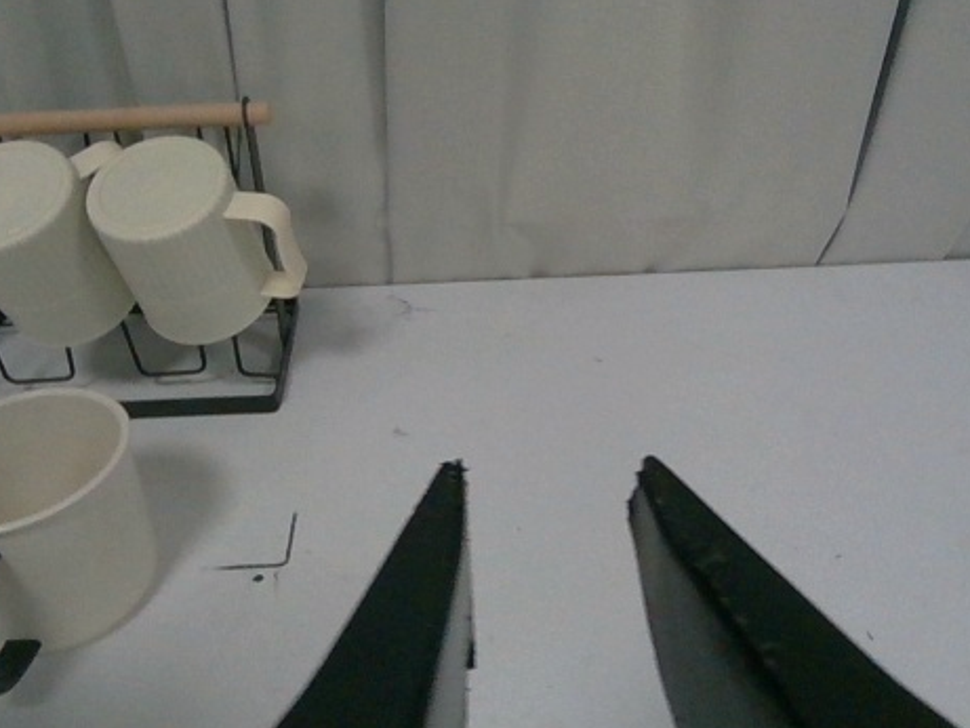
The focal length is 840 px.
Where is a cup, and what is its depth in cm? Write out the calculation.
Pixel: (26, 493)
Opposite edges: (0, 402), (56, 648)
Size in the image = √((56 - 0)² + (648 - 402)²) = 252 px
Physical size ≈ 11.7 cm
Depth = focal length · physical size / size in the image = 840 · 11.7 / 252 = 39.0 cm
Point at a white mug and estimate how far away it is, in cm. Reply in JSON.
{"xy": [7, 209], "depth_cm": 42.8}
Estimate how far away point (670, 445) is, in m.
0.496
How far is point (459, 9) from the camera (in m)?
0.519
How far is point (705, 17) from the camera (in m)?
0.533
